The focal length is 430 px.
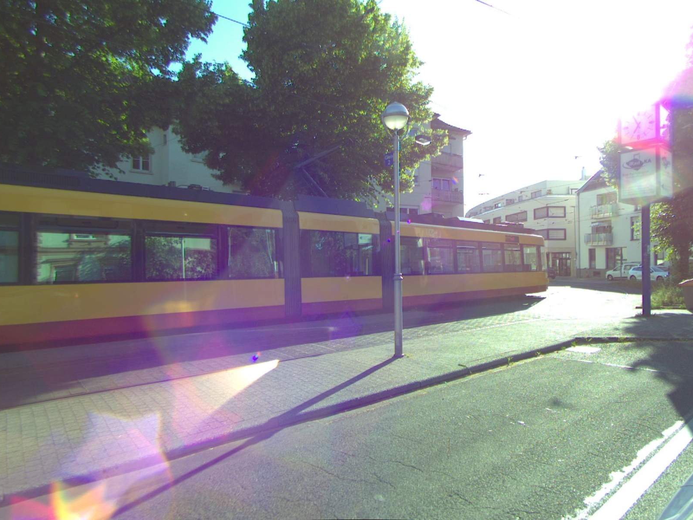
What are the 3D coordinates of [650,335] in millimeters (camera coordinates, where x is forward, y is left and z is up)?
(8136, -5907, -1401)

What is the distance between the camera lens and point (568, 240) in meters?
57.9

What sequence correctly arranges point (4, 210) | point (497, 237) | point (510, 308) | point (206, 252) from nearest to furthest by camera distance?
1. point (4, 210)
2. point (206, 252)
3. point (510, 308)
4. point (497, 237)

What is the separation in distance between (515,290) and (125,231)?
15482 mm

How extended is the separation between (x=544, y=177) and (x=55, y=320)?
213ft

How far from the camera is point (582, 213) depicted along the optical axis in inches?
2045

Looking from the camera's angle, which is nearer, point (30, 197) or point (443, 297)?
point (30, 197)

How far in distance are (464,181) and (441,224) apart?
82.5ft

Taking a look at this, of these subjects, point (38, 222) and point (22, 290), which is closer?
point (22, 290)

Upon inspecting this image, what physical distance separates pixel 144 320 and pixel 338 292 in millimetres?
5039

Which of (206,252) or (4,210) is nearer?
(4,210)

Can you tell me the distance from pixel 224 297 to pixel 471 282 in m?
9.87

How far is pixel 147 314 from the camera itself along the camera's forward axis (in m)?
9.10

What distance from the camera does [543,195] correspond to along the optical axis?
59.2m

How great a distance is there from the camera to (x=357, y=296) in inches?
495

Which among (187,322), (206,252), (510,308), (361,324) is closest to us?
(187,322)

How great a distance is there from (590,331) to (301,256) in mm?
6970

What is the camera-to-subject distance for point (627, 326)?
8881 millimetres

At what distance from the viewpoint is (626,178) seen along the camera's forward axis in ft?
36.9

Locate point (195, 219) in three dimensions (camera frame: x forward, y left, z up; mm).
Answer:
(9840, 3385, 875)

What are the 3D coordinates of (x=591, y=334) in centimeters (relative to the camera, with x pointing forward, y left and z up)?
(820, -477, -139)

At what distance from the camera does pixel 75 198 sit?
842 centimetres

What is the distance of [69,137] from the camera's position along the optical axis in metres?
12.4
